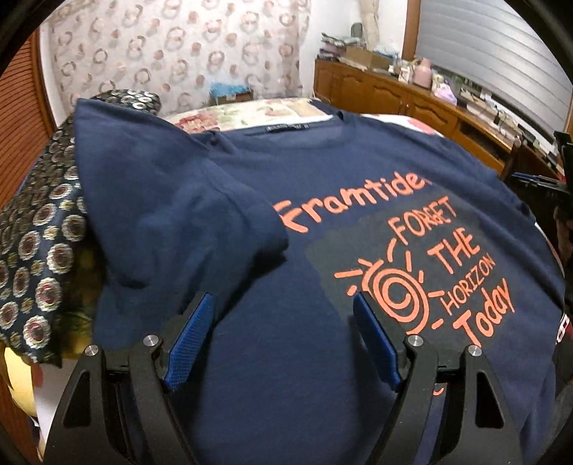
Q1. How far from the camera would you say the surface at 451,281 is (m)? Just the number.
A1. 0.140

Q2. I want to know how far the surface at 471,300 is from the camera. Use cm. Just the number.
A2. 12.7

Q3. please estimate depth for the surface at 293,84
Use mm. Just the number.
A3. 1798

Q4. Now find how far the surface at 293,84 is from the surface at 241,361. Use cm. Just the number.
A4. 223.7

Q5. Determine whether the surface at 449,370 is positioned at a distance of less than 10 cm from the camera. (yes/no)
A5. Yes

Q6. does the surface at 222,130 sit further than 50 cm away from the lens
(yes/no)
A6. Yes

